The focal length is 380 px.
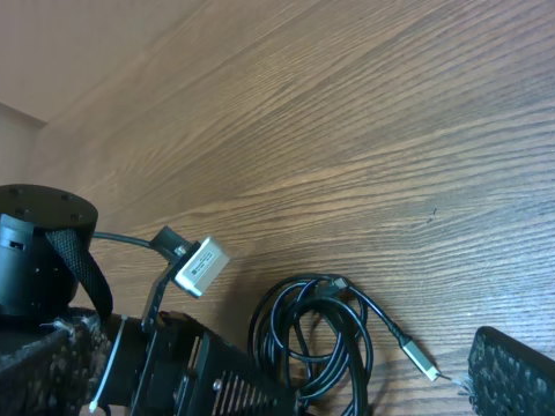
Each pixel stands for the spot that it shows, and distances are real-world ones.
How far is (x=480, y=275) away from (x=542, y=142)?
99mm

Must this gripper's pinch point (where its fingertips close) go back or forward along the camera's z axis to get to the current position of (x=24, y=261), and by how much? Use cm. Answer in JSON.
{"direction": "forward", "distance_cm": 10.6}

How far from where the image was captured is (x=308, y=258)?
339mm

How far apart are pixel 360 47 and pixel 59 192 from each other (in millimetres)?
297

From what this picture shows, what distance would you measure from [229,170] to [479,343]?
0.379 meters

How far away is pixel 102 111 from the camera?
0.753m

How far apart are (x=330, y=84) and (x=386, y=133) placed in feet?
0.310

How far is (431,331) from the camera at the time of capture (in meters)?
0.255

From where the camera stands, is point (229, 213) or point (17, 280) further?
point (229, 213)

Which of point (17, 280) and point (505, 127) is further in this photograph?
point (505, 127)

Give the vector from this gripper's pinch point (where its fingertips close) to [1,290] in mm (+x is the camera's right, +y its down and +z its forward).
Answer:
(-148, 9, 106)

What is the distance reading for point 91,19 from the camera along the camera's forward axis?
26.20 inches

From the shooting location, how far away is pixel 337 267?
31.7 cm

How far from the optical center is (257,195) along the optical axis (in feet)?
1.320

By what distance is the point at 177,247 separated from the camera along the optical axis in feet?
0.906

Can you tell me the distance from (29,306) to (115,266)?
1.162ft

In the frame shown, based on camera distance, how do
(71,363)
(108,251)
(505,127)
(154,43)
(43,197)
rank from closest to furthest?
(71,363) < (43,197) < (505,127) < (108,251) < (154,43)

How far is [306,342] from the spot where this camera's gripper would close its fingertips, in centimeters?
23.4

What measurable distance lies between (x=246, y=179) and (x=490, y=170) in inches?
9.65

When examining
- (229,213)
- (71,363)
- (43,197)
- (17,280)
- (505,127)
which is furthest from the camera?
(229,213)

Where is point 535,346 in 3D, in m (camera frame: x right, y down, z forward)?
(0.153, 0.082, 0.217)

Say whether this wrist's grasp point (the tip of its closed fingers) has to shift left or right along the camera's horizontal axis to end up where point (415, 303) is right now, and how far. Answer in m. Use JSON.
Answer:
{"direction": "right", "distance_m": 0.097}

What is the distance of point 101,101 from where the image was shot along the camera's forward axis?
30.49 inches

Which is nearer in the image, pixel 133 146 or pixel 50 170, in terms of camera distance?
pixel 133 146

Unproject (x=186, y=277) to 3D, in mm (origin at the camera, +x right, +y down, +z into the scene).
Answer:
(-62, 48, 261)

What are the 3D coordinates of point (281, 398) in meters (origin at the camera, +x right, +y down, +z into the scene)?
(0.003, 0.126, 0.249)

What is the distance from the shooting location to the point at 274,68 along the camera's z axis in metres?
0.448
